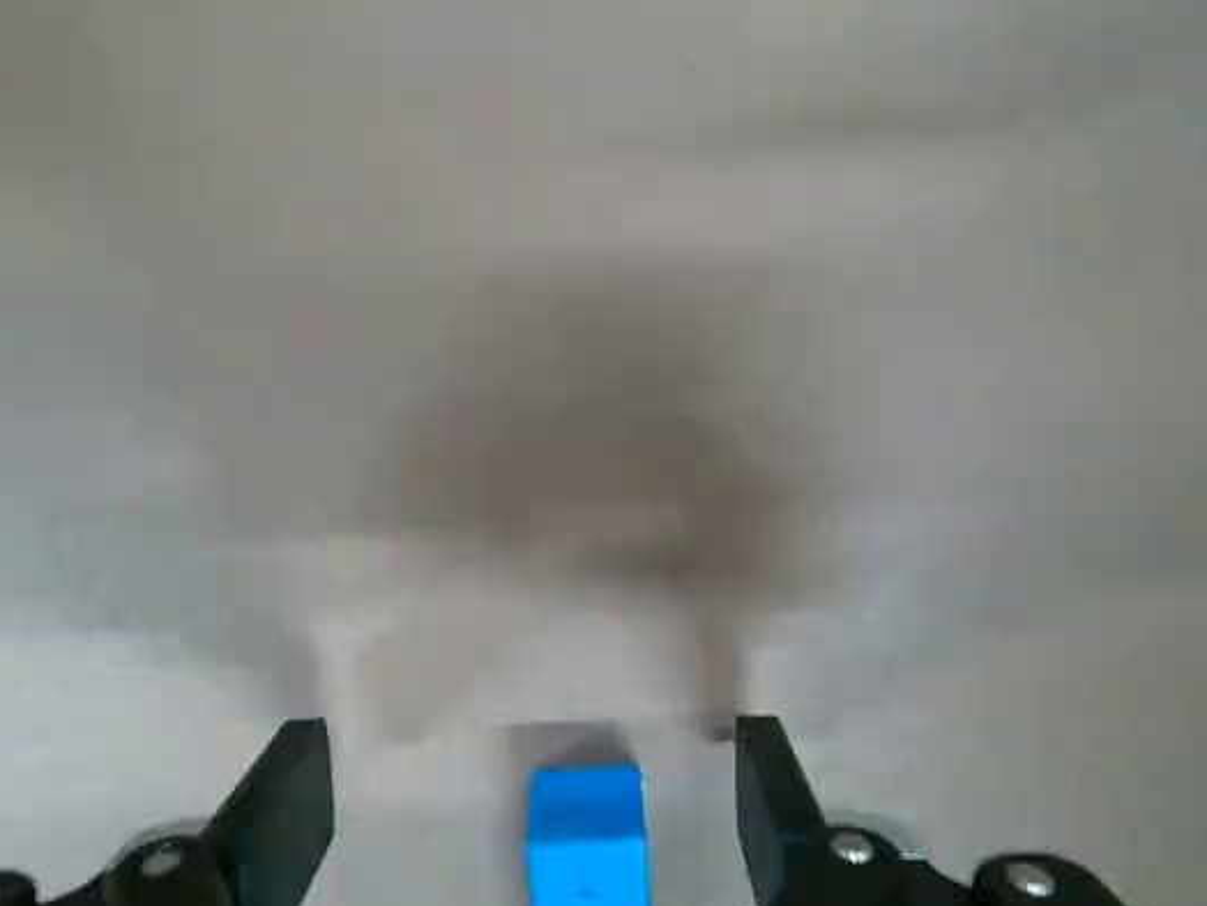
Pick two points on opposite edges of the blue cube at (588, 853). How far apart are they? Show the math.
Actual size ~ 1.9 cm
Endpoints: (528, 857), (646, 851)
Size in the image = sqrt((646 - 528)**2 + (857 - 851)**2) = 118 px
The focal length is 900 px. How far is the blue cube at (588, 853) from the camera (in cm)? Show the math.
Depth = focal length * actual size / size in the image = 900 * 1.9 / 118 = 14.5 cm
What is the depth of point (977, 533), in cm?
15.4
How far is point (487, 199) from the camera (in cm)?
14.0
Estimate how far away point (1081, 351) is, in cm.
14.7
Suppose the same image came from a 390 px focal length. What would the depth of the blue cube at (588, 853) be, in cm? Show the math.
Depth = focal length * actual size / size in the image = 390 * 1.9 / 118 = 6.3 cm
